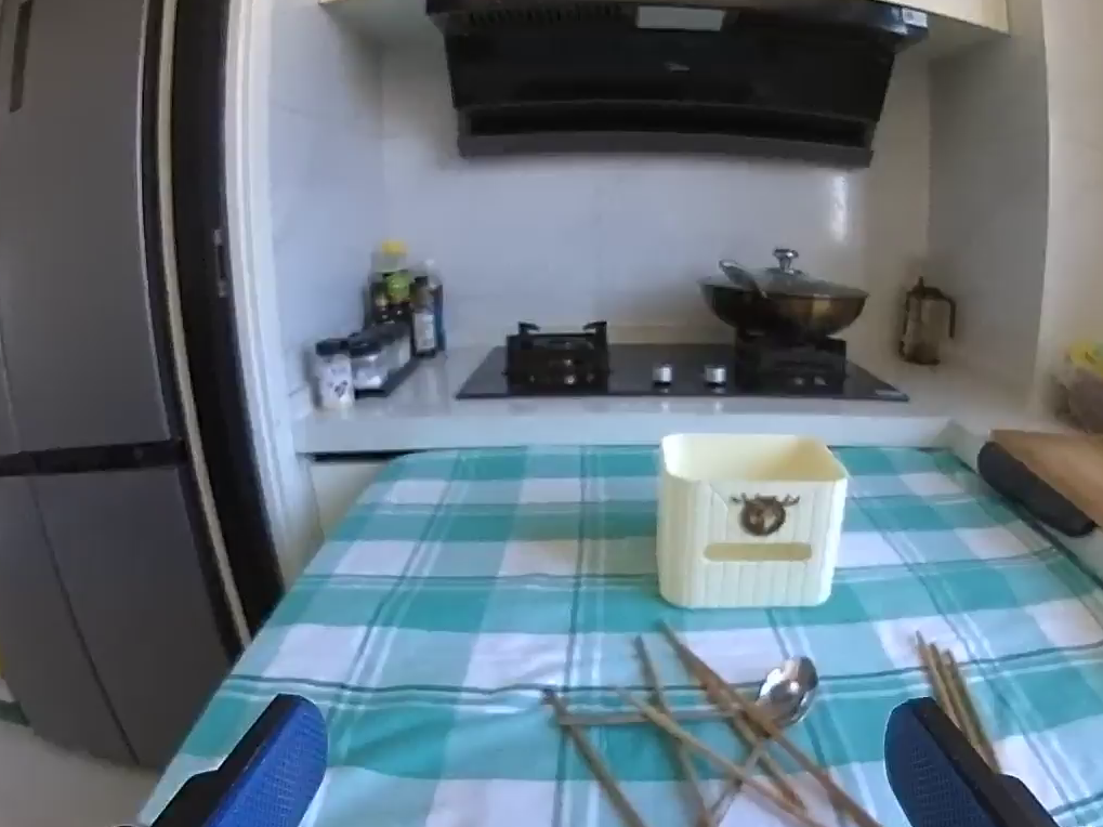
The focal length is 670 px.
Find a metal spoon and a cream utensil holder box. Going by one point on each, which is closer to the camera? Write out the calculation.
Metal spoon: pixel (790, 686), depth ≈ 45.1 cm
Cream utensil holder box: pixel (748, 511), depth ≈ 54.7 cm
Depths: 45.1 < 54.7
Answer: metal spoon
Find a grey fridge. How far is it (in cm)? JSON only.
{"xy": [39, 320], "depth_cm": 80.0}
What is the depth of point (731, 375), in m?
1.146
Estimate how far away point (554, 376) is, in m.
1.141
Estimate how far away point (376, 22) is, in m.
0.981
